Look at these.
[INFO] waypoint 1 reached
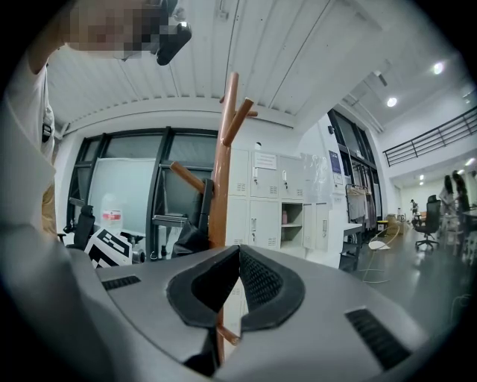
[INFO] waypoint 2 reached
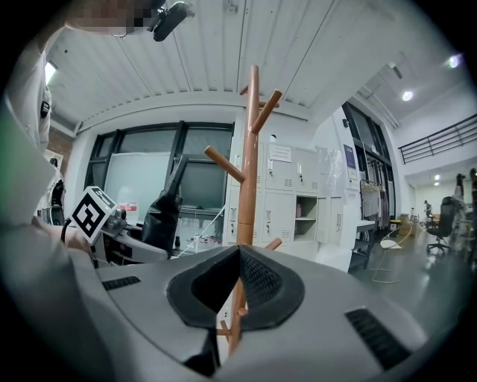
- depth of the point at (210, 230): 156.3 centimeters
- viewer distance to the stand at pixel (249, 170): 21.8 centimeters
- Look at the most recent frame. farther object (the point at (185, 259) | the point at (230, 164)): the point at (230, 164)
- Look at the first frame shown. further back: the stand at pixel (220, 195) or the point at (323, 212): the point at (323, 212)
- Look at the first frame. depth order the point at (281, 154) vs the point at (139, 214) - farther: the point at (139, 214)
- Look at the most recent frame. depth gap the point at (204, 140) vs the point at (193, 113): 28.2 centimeters
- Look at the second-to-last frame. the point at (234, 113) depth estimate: 24.9 centimeters
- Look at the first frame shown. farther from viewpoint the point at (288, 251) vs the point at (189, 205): the point at (189, 205)
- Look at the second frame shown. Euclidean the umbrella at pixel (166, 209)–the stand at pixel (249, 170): 17.4 centimeters
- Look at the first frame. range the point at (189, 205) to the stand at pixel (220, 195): 161.6 centimeters
